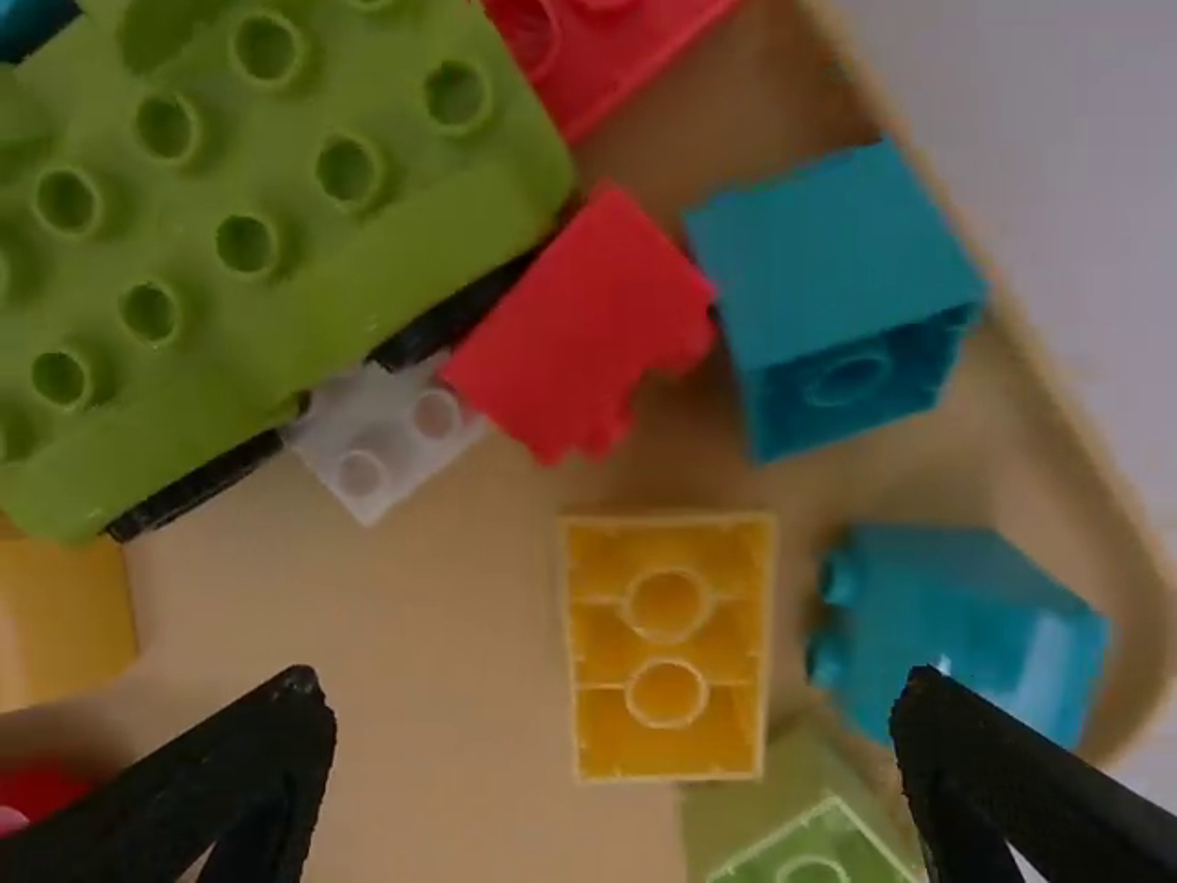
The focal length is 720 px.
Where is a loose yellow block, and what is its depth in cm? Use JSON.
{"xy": [666, 639], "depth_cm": 11.4}
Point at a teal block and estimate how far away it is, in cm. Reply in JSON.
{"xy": [966, 626], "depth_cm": 10.9}
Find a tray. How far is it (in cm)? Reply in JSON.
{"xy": [423, 644], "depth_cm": 13.9}
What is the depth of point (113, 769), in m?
0.149
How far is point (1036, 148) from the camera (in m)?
0.114
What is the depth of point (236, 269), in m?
0.090
